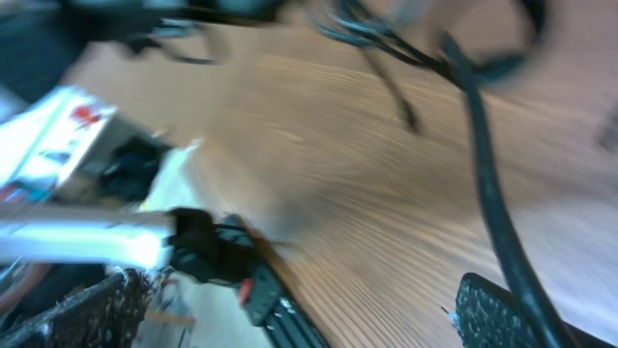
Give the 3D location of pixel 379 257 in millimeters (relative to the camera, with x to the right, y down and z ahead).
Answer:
(90, 105, 386)

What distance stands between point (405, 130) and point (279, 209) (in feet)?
0.818

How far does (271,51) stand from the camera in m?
0.880

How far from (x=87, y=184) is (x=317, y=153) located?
3.595 m

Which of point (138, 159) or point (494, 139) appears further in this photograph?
point (138, 159)

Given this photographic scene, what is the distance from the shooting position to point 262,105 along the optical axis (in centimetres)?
76.9

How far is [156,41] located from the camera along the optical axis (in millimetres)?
245

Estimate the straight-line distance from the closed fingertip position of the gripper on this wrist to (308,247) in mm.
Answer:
382

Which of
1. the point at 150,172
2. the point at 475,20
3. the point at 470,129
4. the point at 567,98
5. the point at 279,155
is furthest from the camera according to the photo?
the point at 150,172

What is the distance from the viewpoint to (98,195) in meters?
3.374

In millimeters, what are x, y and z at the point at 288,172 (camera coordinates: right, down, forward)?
(-34, 0, 582)

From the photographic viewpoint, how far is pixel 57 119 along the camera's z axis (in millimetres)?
2955

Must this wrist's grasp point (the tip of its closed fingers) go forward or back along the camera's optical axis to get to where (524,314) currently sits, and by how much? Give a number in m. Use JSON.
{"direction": "back", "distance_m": 0.027}

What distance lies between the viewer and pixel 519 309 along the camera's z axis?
70 mm

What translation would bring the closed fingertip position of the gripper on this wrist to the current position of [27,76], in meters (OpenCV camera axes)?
(-0.190, -0.100, 0.118)

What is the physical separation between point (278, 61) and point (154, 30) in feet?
2.060

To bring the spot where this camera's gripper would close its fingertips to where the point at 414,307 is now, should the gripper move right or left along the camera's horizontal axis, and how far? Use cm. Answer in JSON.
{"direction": "right", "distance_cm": 11.6}

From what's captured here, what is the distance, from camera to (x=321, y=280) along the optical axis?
1.405 ft

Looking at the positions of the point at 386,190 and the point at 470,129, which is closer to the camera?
the point at 470,129

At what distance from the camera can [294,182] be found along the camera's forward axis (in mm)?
558

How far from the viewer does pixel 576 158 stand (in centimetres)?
29.8

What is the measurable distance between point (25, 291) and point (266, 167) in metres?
1.550

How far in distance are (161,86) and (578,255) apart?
92.7 cm

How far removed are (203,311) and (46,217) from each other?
1766 millimetres

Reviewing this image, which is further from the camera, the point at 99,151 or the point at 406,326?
the point at 99,151

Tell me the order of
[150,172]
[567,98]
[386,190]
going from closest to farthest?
[567,98]
[386,190]
[150,172]

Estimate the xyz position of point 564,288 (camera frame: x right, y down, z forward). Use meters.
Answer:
(0.218, 0.098, 0.263)
